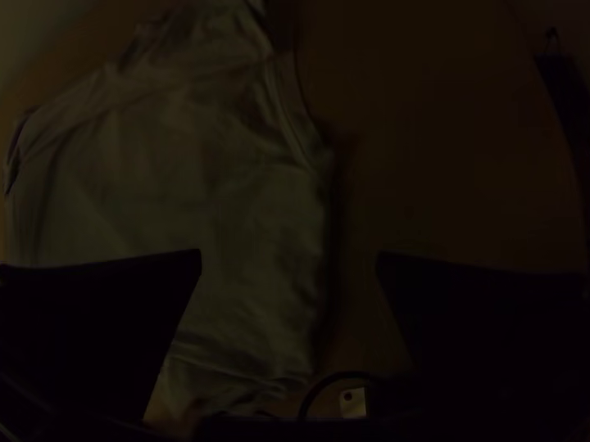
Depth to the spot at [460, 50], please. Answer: 8.5 inches
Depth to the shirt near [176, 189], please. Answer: 10.4 inches
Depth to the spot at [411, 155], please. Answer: 9.0 inches
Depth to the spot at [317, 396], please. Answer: 9.4 inches
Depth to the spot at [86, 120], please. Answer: 11.2 inches
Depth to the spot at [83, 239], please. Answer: 11.4 inches
